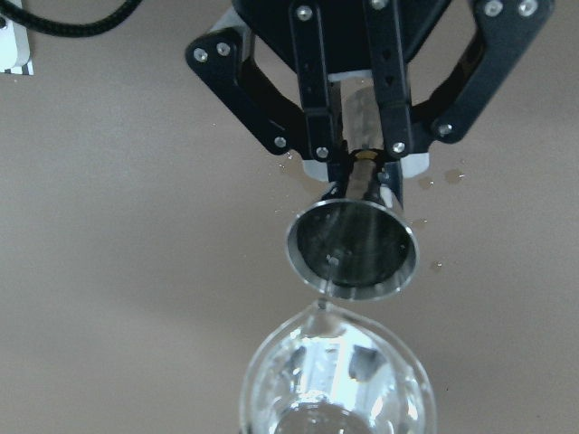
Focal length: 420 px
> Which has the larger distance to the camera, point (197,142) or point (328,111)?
Point (197,142).
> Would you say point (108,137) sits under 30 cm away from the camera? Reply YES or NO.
NO.
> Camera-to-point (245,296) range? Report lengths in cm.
44.5 cm.
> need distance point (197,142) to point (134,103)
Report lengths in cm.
6.7 cm.
